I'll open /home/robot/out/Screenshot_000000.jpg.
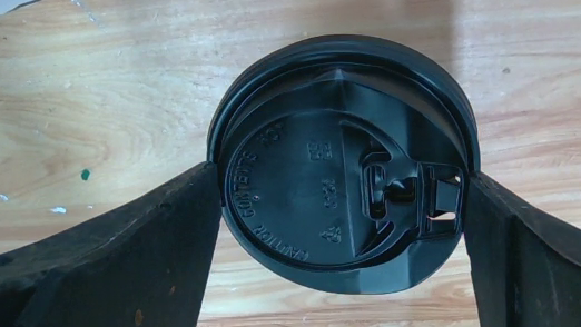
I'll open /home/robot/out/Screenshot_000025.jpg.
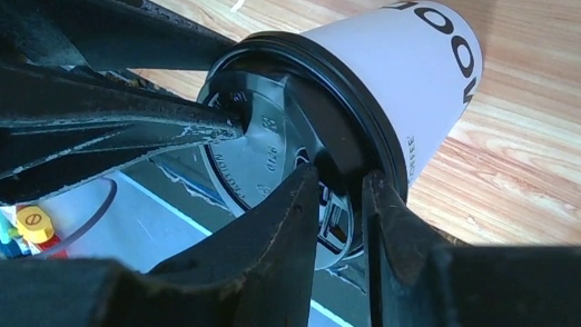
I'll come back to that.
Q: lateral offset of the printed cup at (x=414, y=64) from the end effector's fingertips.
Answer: Right: 2.6 cm.
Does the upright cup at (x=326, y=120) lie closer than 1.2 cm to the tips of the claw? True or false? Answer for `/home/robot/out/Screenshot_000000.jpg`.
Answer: False.
